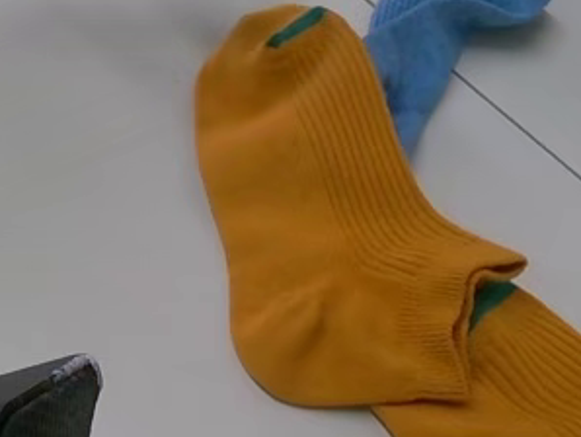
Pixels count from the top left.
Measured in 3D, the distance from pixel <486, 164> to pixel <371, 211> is 3 inches.
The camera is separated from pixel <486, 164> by 13 inches.
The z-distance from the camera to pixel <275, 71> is 13 inches.
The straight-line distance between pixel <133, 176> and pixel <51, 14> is 5 inches.
